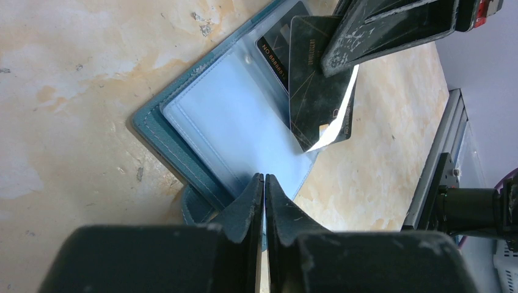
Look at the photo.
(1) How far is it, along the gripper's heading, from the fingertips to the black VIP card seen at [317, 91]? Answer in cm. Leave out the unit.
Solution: 5.6
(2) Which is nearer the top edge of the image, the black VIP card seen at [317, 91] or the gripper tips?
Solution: the black VIP card seen at [317, 91]
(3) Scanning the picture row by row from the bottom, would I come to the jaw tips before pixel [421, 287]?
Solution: no
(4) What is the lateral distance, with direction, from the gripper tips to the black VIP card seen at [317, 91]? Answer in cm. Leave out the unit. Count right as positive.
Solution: +3.5
